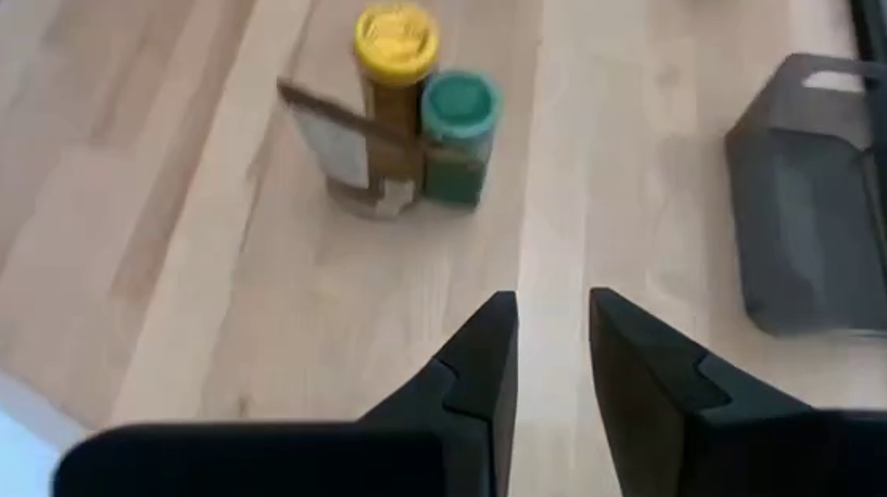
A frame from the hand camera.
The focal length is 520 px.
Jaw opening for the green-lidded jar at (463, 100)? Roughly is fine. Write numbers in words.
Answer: Four centimetres
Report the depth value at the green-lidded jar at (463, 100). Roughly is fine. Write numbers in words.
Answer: Twenty-eight centimetres
